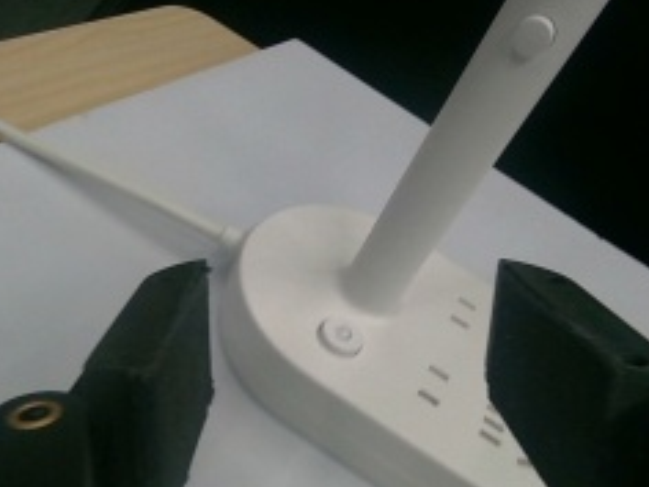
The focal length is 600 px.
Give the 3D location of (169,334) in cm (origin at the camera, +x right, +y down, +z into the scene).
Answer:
(-2.0, 1.2, 7.7)

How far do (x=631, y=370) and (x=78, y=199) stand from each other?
0.234 metres

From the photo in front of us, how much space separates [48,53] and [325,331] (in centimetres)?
27.1

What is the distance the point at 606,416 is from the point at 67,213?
0.740 feet

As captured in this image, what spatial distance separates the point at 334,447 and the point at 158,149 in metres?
0.174

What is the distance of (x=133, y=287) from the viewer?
230 mm

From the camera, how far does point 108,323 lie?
215 mm

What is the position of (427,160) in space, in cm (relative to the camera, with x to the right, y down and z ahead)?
(3.1, -2.5, 18.3)

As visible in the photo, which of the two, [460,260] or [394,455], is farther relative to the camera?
[460,260]

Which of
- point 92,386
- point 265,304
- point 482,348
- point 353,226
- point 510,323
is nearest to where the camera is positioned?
point 92,386

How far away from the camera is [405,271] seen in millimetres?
209

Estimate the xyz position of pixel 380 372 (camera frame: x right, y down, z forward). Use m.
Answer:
(0.019, 0.045, 0.205)

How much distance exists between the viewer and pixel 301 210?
25.3 cm

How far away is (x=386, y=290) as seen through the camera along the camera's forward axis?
215 mm

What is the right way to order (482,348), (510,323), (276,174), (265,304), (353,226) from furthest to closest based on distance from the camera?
1. (276,174)
2. (353,226)
3. (482,348)
4. (265,304)
5. (510,323)

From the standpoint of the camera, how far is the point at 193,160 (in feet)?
0.991

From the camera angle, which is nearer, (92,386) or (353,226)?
(92,386)

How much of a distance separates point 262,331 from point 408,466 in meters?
0.065

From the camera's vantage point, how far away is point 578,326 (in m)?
0.081

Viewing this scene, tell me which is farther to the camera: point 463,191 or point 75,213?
point 75,213

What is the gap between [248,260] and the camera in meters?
0.224

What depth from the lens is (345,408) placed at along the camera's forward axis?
0.194 m

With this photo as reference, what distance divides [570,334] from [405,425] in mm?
121
